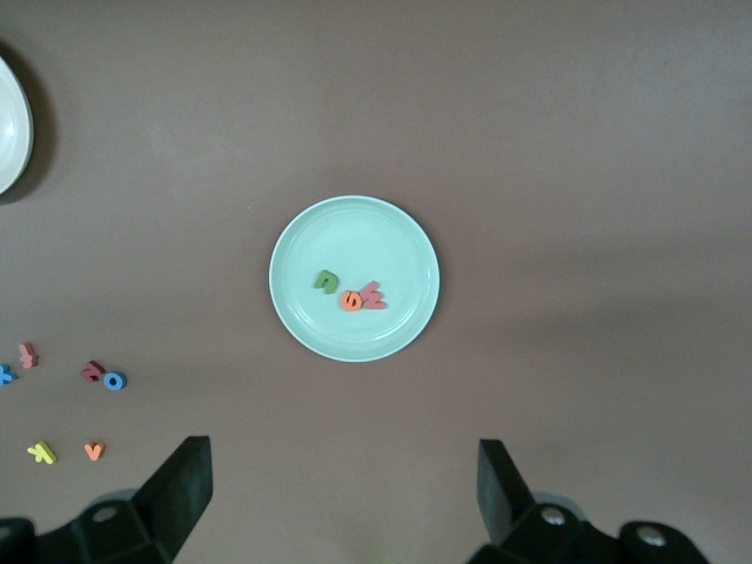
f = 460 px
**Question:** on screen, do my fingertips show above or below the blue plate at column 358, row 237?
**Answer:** Below

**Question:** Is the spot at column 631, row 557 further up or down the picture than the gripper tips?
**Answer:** Down

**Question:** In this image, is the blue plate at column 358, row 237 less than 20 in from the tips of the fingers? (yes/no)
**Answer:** Yes

